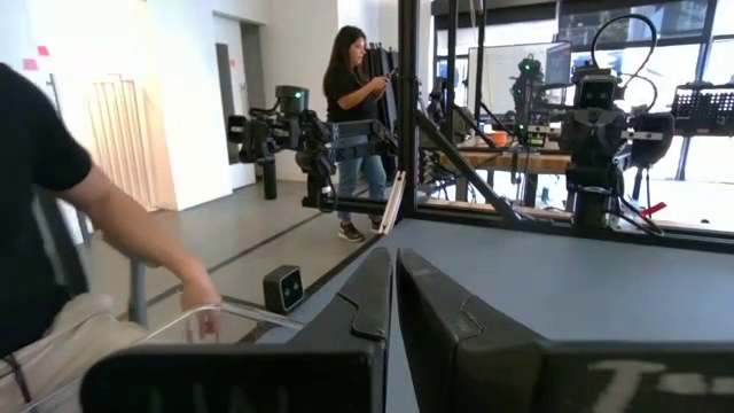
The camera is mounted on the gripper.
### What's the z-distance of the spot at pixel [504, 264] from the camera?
approx. 610 millimeters

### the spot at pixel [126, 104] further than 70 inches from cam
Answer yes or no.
yes

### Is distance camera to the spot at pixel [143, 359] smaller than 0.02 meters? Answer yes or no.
no

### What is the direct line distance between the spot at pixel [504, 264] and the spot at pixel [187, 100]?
approx. 3761 millimeters

